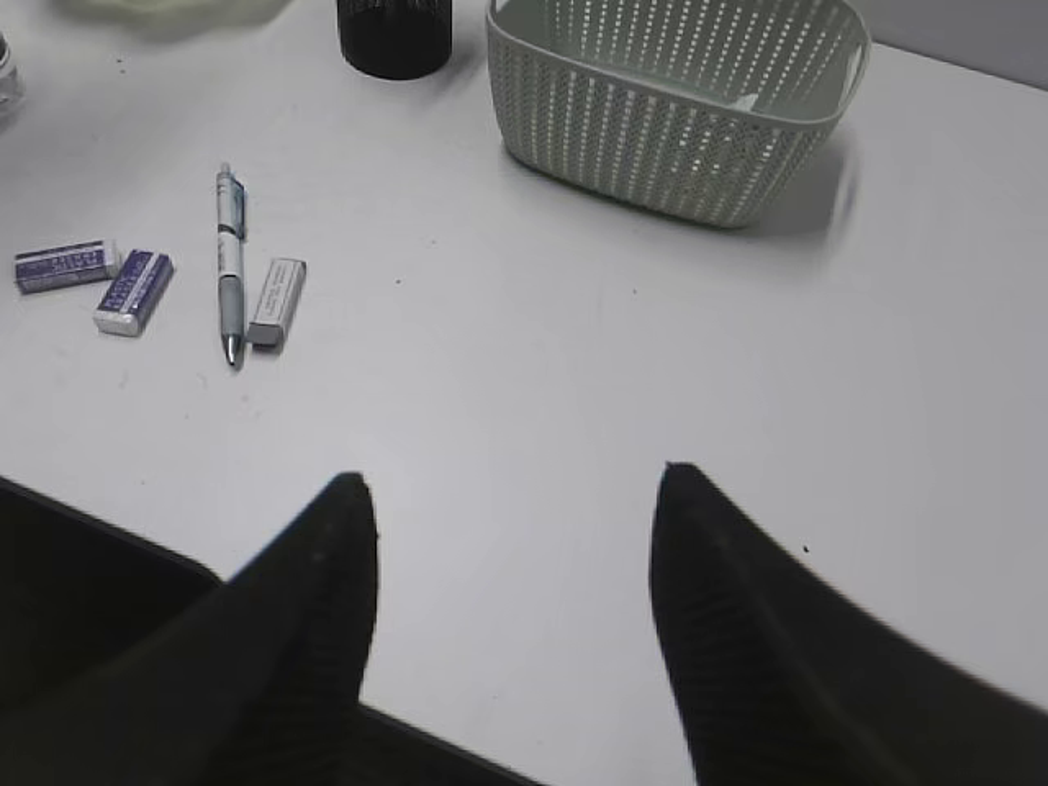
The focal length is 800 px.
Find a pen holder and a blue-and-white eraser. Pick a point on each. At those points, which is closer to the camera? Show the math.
Pen holder: at (395, 40), depth ~ 51.9 cm
Blue-and-white eraser: at (136, 290), depth ~ 40.0 cm
Comparison: 40.0 < 51.9
Closer to the camera: blue-and-white eraser
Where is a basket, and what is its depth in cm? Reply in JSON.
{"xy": [678, 107], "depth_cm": 40.9}
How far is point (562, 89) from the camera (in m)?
0.428
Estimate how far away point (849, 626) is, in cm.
7.8
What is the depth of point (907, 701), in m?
0.065
